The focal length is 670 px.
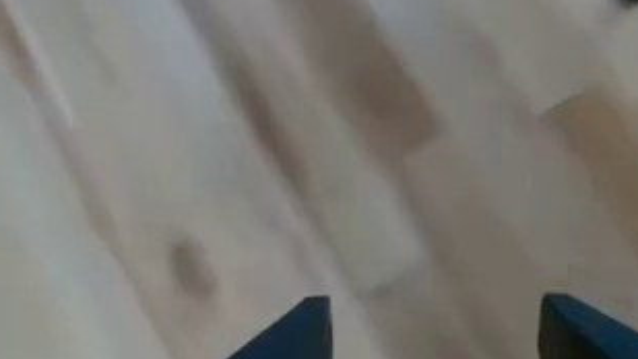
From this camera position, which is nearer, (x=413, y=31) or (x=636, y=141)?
(x=636, y=141)

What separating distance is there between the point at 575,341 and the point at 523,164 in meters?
0.259

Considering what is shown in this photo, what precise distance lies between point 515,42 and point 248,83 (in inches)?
5.71

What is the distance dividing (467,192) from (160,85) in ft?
0.588

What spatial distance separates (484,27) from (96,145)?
0.221 metres

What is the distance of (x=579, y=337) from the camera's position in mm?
84

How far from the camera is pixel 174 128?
37.4 cm

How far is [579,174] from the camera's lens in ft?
1.072

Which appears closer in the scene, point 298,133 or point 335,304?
point 335,304

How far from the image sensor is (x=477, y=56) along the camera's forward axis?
1.154 ft

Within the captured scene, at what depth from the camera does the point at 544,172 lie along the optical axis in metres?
0.330

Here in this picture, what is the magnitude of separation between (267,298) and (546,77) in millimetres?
184

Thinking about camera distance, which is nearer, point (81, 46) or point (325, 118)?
point (325, 118)

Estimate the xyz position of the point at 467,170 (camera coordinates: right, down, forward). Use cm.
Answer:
(7.7, -0.5, 33.8)

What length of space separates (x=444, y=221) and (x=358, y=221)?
0.145 feet

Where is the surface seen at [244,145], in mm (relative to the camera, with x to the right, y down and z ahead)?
(-39, -18, 364)

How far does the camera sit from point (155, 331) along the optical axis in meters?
0.348

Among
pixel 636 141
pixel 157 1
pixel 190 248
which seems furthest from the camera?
pixel 157 1

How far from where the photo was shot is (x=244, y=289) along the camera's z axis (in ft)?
1.132

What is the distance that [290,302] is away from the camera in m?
0.339

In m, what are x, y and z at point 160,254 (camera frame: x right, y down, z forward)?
(-0.082, 0.040, 0.358)

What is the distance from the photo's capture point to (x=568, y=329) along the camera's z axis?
8.7cm

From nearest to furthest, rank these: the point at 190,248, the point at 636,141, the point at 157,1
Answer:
1. the point at 636,141
2. the point at 190,248
3. the point at 157,1
